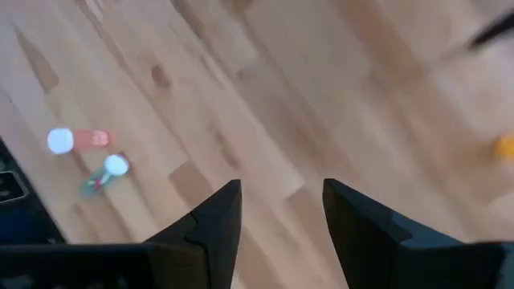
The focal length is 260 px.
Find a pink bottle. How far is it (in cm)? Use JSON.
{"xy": [67, 140], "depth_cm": 27.3}
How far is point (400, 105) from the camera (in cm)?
26.1
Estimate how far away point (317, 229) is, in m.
0.287
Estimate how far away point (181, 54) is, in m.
0.303
